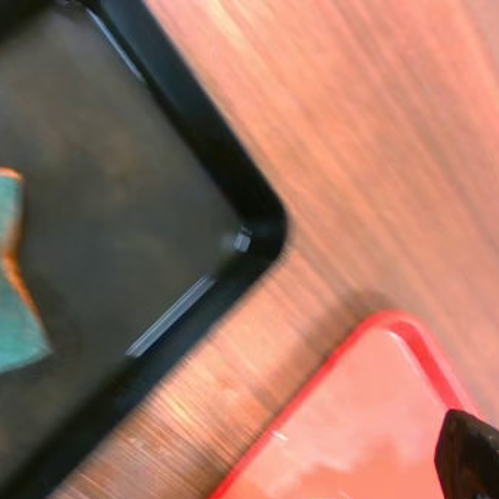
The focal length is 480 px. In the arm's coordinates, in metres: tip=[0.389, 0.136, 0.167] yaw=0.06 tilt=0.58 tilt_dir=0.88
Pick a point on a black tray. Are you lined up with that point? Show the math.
Black tray: pixel (15, 91)
Going straight down, the gripper lands at: (69, 313)
Offset right in the image ≈ -0.026 m
Offset up in the image ≈ 0.115 m
Image right, in the arm's axes = (cos(yaw), sin(yaw)) = (cos(0.06), sin(0.06)) = (0.998, 0.060)
Image up, in the arm's axes = (-sin(yaw), cos(yaw)) = (-0.060, 0.998)
Move = offset right × image right + offset up × image up = -0.026 × (0.998, 0.060) + 0.115 × (-0.060, 0.998) = (-0.033, 0.113) m
Goal = tip + move = (0.389, 0.136) + (-0.033, 0.113) = (0.356, 0.249) m
Length of the move = √((-0.033)² + 0.113²) = 0.118 m
Lined up (within 0.02 m)? 0.118 ≥ 0.02, so no
